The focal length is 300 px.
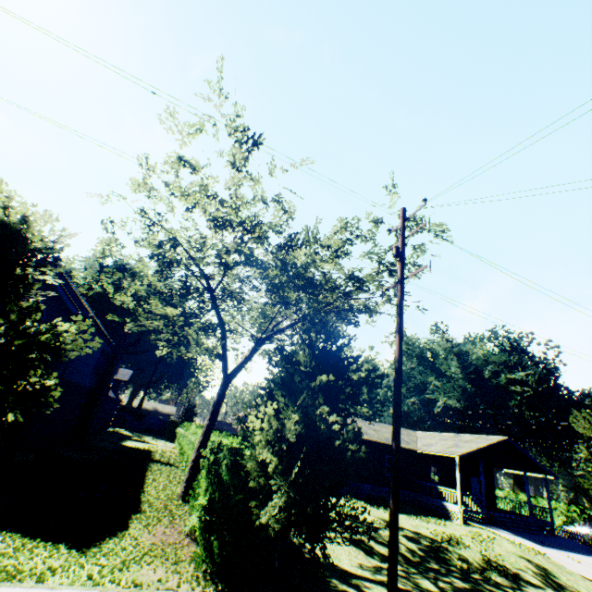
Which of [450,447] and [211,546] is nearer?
[211,546]

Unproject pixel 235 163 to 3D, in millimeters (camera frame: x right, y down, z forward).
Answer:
(-1900, -4162, 9281)

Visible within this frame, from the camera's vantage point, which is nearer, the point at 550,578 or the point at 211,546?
the point at 211,546

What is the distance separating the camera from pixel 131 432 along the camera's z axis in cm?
3659

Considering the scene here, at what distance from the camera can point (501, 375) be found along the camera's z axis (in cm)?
6306

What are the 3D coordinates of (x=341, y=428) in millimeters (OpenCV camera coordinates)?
(943, 2734, 6098)

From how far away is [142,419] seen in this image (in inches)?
1914

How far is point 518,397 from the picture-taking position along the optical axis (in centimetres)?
5969

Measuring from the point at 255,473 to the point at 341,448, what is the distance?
2002 millimetres

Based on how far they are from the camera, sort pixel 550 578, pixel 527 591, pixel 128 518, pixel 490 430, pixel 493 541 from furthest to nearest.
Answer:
1. pixel 490 430
2. pixel 493 541
3. pixel 550 578
4. pixel 527 591
5. pixel 128 518

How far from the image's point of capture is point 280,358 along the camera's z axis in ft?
26.6

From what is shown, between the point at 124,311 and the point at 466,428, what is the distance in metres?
77.3

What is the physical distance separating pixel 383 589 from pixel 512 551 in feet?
36.0

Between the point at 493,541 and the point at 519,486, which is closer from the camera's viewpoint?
the point at 493,541

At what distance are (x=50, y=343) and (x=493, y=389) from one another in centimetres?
7925

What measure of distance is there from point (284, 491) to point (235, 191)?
26.6 ft

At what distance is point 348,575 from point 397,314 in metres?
8.90

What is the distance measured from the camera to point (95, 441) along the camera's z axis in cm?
2241

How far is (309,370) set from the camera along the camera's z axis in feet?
24.0

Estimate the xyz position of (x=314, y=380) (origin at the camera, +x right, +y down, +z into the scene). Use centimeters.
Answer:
(40, 190, 664)

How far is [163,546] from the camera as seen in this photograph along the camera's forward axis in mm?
9102

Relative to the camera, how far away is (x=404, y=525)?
1616cm

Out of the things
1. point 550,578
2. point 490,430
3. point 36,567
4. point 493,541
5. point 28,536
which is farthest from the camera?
point 490,430
